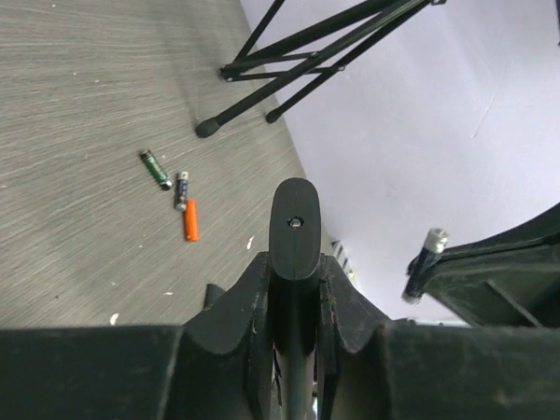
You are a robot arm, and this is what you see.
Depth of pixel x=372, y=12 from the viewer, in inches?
About 18.2 inches
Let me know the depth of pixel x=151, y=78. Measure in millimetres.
About 428 millimetres
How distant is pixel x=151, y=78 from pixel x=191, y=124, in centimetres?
About 6.8 centimetres
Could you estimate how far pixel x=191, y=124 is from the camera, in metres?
About 0.474 metres
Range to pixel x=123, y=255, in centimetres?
About 33.7 centimetres
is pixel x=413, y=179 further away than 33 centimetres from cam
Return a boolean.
True
